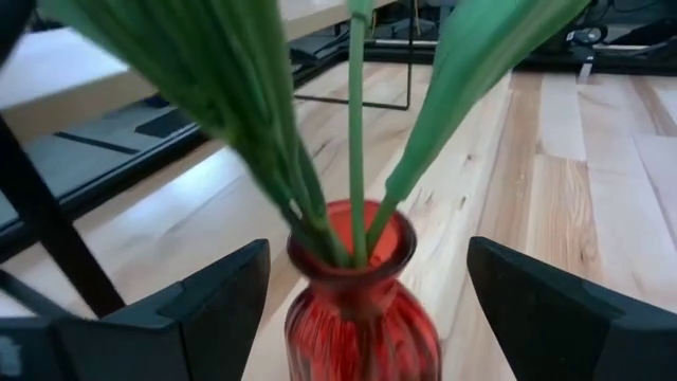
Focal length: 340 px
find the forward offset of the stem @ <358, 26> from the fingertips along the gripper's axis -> 23mm.
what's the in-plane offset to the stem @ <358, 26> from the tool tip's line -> 5mm to the left, then 68mm up.
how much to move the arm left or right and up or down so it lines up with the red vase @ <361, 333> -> 4mm to the left, then 21mm down.
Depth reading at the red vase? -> 105mm.
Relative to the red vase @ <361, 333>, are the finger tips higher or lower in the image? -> Higher.
